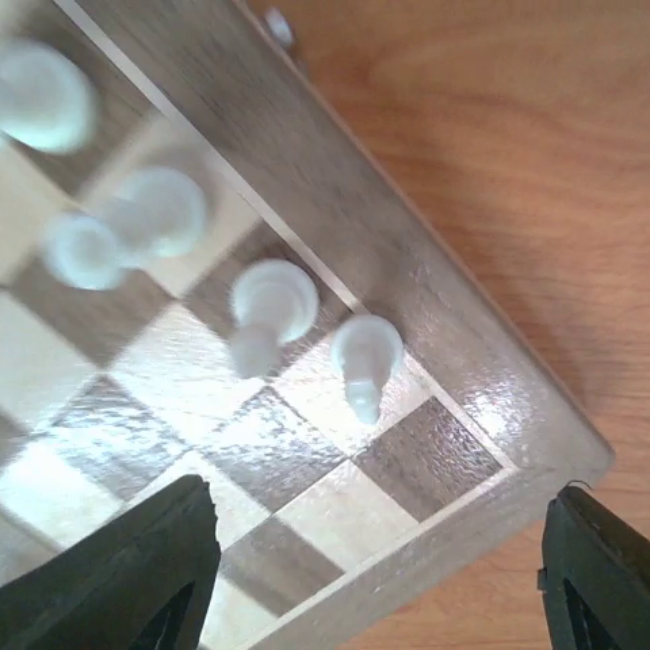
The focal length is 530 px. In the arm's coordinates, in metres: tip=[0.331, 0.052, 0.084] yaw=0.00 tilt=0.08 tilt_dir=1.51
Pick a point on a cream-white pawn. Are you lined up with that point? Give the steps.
Cream-white pawn: pixel (27, 95)
Where the gripper would land: (384, 391)
Gap right in the image ~ -0.066 m
Gap up in the image ~ 0.071 m
Image right, in the arm's axes = (cos(yaw), sin(yaw)) = (cos(0.00), sin(0.00)) = (1.000, 0.000)
Image up, in the arm's axes = (-sin(yaw), cos(yaw)) = (0.000, 1.000)
Move = gap right * image right + gap up * image up = -0.066 * (1.000, 0.000) + 0.071 * (0.000, 1.000) = (-0.066, 0.071) m
Goal = tip + move = (0.331, 0.052) + (-0.066, 0.071) = (0.265, 0.123) m
Distance to move = sqrt((-0.066)**2 + 0.071**2) = 0.097 m
Lined up (within 0.02 m)? 0.097 >= 0.02, so no
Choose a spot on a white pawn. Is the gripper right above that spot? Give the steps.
White pawn: pixel (274, 297)
Where the gripper would land: (384, 391)
Gap right in the image ~ -0.024 m
Gap up in the image ~ 0.029 m
Image right, in the arm's axes = (cos(yaw), sin(yaw)) = (cos(0.00), sin(0.00)) = (1.000, 0.000)
Image up, in the arm's axes = (-sin(yaw), cos(yaw)) = (0.000, 1.000)
Move = gap right * image right + gap up * image up = -0.024 * (1.000, 0.000) + 0.029 * (0.000, 1.000) = (-0.024, 0.029) m
Goal = tip + move = (0.331, 0.052) + (-0.024, 0.029) = (0.307, 0.081) m
Distance to move = sqrt((-0.024)**2 + 0.029**2) = 0.038 m
Lined up (within 0.02 m)? 0.038 >= 0.02, so no
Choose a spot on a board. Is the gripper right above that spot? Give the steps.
Board: pixel (87, 398)
Where the gripper would land: (384, 391)
Gap right in the image ~ -0.078 m
Gap up in the image ~ -0.002 m
Image right, in the arm's axes = (cos(yaw), sin(yaw)) = (cos(0.00), sin(0.00)) = (1.000, 0.000)
Image up, in the arm's axes = (-sin(yaw), cos(yaw)) = (0.000, 1.000)
Move = gap right * image right + gap up * image up = -0.078 * (1.000, 0.000) + (-0.002) * (0.000, 1.000) = (-0.078, -0.002) m
Goal = tip + move = (0.331, 0.052) + (-0.078, -0.002) = (0.253, 0.050) m
Distance to move = sqrt((-0.078)**2 + (-0.002)**2) = 0.078 m
Lined up (within 0.02 m)? 0.078 >= 0.02, so no
